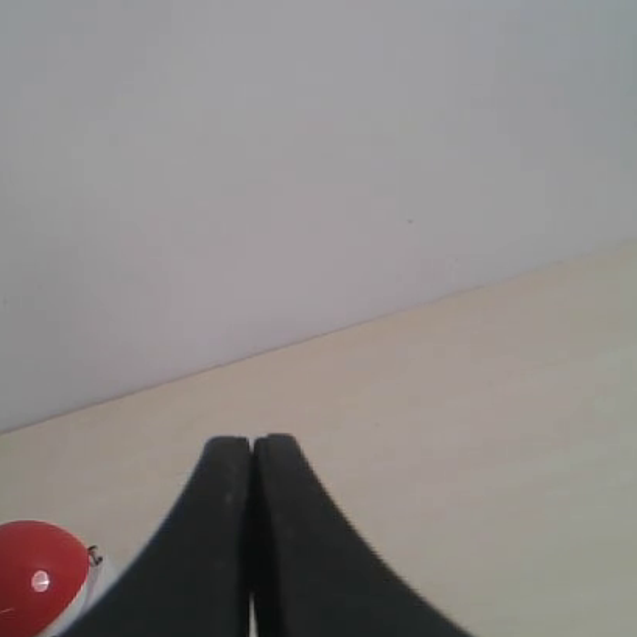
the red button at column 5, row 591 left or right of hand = Left
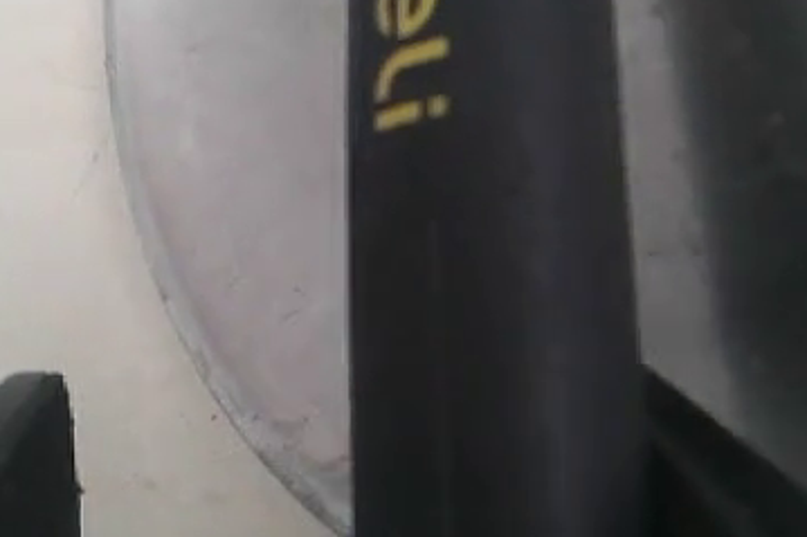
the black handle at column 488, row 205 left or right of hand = Right
